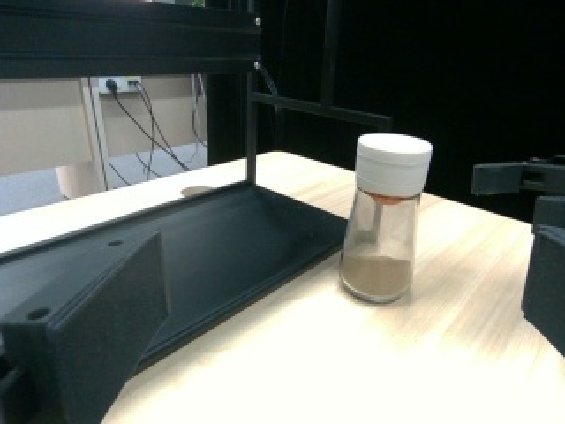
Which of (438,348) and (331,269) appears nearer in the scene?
(438,348)

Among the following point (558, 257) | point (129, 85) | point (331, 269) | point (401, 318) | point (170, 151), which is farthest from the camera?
point (170, 151)

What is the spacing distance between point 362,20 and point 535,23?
0.49m

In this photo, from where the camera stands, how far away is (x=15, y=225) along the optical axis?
44.6 centimetres

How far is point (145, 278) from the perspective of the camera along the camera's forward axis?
0.282ft

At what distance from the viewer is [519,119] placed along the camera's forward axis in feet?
3.13

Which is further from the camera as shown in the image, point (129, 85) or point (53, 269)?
point (129, 85)

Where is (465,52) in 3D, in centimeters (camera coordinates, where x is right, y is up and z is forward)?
(50.1, 43.8, 100.6)

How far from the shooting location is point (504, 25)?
930 mm

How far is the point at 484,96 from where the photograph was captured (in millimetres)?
998

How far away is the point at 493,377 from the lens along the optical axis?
25.9cm

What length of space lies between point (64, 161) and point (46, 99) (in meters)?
0.23

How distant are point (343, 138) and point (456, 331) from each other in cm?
108.0

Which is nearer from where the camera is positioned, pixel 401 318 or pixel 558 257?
pixel 558 257

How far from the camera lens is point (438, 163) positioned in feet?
3.70

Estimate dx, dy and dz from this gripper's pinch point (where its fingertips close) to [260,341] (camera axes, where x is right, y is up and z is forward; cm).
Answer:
(-3.5, -9.0, 17.6)

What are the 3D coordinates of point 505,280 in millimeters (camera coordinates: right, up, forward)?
(229, -70, 373)

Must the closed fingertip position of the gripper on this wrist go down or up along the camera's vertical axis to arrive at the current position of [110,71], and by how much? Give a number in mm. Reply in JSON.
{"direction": "up", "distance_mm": 132}

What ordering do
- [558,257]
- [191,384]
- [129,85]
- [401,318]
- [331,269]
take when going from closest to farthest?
1. [558,257]
2. [191,384]
3. [401,318]
4. [331,269]
5. [129,85]

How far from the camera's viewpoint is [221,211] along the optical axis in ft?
1.55

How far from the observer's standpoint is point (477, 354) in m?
0.28

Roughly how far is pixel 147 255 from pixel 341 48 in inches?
51.35

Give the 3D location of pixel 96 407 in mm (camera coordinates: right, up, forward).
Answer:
(-32, -34, 68)

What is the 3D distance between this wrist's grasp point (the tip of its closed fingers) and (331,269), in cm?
27.8

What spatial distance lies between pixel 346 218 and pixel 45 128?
1413 millimetres

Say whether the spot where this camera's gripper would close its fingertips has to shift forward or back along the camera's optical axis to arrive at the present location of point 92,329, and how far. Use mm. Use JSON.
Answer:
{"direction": "back", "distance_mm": 44}

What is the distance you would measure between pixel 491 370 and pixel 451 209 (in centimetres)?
31.2
